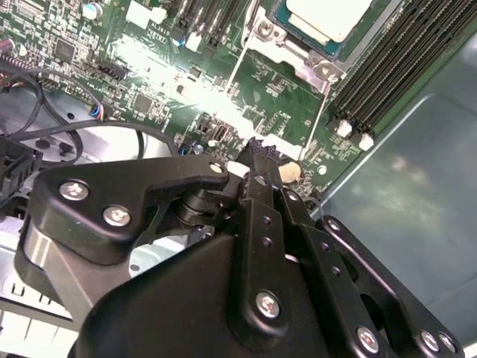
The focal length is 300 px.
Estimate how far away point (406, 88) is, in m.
0.20
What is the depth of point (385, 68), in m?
0.19
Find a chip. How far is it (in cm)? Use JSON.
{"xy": [63, 50], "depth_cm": 19.4}
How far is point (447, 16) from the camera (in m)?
0.18
